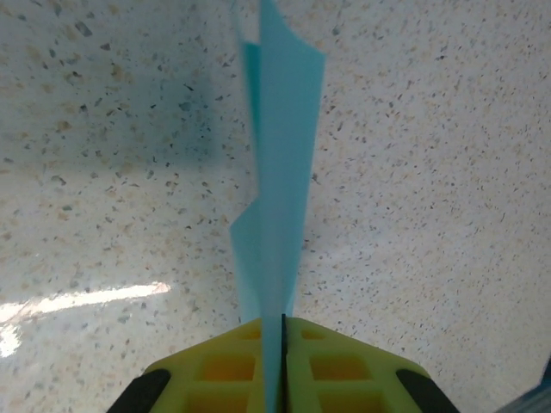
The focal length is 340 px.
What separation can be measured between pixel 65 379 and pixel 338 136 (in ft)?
0.549

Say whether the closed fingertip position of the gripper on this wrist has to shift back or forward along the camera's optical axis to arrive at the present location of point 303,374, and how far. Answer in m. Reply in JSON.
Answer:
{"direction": "back", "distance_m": 0.032}

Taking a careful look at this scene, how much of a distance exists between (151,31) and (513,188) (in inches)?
11.05

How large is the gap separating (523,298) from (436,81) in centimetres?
27.2

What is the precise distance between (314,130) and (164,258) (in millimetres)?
92

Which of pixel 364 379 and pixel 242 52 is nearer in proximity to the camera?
pixel 364 379

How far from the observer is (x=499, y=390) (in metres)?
0.383

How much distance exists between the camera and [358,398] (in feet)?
0.186

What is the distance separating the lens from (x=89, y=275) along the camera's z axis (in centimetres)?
13.5

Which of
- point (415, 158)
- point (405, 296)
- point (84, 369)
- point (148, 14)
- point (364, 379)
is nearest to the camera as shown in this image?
point (364, 379)

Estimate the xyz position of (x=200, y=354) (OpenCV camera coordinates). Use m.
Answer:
(-0.016, 0.029, 0.068)

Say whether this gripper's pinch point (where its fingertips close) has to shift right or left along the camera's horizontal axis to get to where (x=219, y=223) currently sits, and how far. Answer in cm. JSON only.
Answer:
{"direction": "left", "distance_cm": 2.8}

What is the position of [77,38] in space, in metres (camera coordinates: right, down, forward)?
(-0.066, -0.057, 0.110)

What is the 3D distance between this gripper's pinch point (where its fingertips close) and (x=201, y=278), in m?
0.076

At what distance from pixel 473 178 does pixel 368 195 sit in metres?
0.098

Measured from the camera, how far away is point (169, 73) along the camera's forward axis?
12.7 cm

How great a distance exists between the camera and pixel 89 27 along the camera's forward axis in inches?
4.37

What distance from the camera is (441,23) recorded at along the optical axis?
0.596 ft

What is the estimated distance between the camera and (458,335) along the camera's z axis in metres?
0.297

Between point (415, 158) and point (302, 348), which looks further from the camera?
point (415, 158)

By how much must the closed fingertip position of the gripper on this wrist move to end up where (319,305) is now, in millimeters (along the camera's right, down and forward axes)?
(24, 22, 109)

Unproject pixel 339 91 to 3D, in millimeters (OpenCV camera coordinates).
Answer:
(31, -58, 164)

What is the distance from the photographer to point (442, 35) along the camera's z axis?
0.607 ft

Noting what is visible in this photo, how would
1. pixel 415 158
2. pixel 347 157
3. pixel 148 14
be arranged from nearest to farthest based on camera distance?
pixel 148 14 < pixel 347 157 < pixel 415 158

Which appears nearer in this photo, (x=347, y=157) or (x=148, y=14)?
(x=148, y=14)

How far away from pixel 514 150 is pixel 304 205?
0.614ft

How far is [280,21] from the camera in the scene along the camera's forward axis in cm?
14.1
